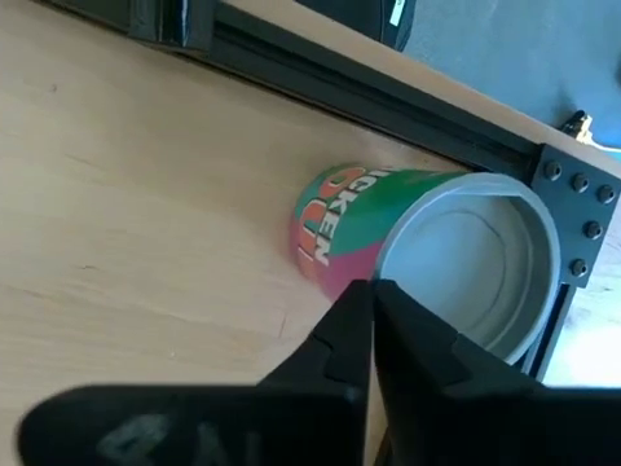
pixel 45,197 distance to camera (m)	0.159
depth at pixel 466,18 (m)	1.211
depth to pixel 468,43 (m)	1.228
